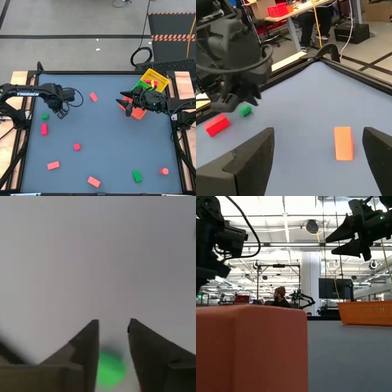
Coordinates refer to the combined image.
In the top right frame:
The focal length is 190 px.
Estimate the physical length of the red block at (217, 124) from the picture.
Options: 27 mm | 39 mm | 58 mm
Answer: 58 mm
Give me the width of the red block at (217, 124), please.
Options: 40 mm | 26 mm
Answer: 40 mm
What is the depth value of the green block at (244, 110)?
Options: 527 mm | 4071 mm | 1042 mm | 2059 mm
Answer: 527 mm
